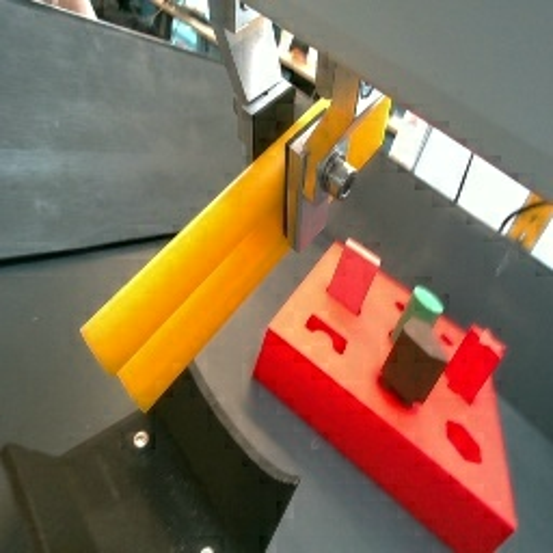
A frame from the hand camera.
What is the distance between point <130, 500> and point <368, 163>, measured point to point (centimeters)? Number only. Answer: 52.0
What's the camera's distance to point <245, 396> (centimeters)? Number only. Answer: 31.5
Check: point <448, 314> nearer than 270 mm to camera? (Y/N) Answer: N
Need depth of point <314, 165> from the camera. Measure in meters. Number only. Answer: 0.116
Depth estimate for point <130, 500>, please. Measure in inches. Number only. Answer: 8.4
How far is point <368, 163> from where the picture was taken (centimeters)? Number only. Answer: 58.5
